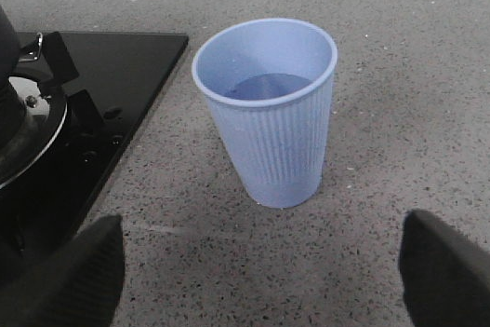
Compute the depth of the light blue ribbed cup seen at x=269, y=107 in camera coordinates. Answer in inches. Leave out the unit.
9.0

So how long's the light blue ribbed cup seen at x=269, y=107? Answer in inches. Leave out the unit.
4.6

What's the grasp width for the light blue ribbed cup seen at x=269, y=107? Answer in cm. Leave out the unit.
7.1

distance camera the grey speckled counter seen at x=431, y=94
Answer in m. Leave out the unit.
0.377

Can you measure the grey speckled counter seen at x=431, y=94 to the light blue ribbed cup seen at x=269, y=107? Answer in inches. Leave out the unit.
8.0

